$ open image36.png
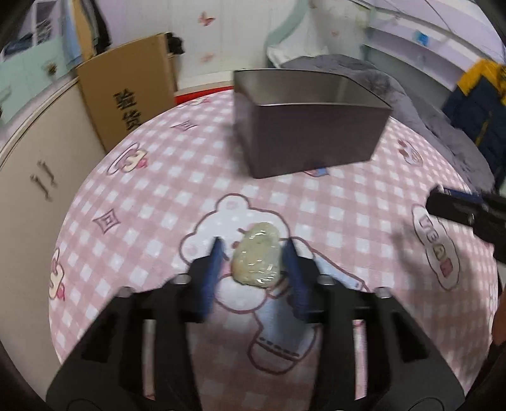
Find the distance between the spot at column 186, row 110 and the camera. 24.5 cm
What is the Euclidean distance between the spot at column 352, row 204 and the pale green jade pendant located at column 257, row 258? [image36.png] 9.5 cm
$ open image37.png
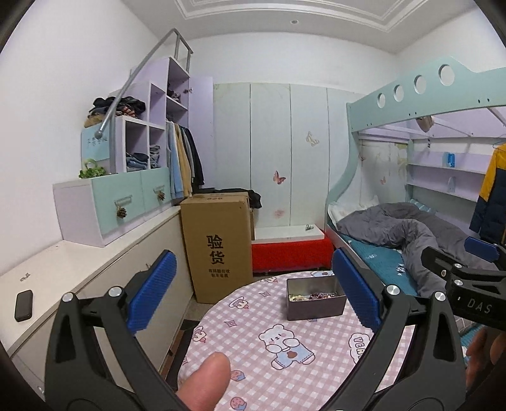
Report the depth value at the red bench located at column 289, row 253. 163.2 cm
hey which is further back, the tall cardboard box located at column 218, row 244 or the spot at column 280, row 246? the spot at column 280, row 246
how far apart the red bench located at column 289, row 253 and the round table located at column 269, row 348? 136.3 cm
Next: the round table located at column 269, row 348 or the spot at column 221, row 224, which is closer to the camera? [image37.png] the round table located at column 269, row 348
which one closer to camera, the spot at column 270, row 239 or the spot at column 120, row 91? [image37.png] the spot at column 120, row 91
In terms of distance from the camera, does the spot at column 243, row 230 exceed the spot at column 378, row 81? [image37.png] no
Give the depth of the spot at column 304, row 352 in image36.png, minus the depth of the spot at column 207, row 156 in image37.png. -167.9 cm
